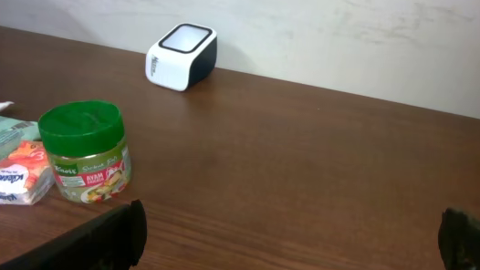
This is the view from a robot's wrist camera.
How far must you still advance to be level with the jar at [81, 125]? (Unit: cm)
Looks like 16.6 cm.
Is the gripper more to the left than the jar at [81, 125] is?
no
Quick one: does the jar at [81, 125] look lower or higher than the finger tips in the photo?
The jar at [81, 125] is higher in the photo.
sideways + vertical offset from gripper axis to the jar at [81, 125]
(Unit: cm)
Move the gripper 18.6 cm to the left and 4.9 cm down.
